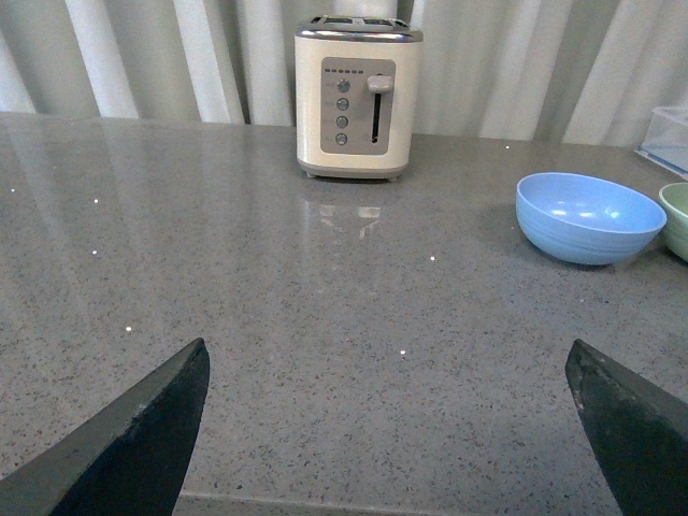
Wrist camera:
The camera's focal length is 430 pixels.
What's the z-distance of the point at (83, 56) from the camera? Answer in a sentence. It's 75.0 centimeters away.
What's the z-distance of the point at (40, 278) from the camera? Answer in a sentence. It's 37.1 centimeters away.
What's the z-distance of the point at (347, 268) from the camera? Answer in a sentence. It's 40.2 centimeters away.
What's the z-distance of the point at (219, 395) from the camera? Answer in a sentence. It's 27.1 centimeters away.
What's the z-distance of the point at (617, 492) from the camera? Answer in a sentence. It's 8.5 centimeters away.
What's the z-distance of the point at (676, 376) from the camera? Answer in a sentence. It's 29.9 centimeters away.
How far is the point at (676, 376) to the point at (40, 278)? Tell me briefly. Around 50.9 centimeters.
From where this photo was taken, how far away is the point at (181, 92)? Tell me briefly. 78.4 centimeters.
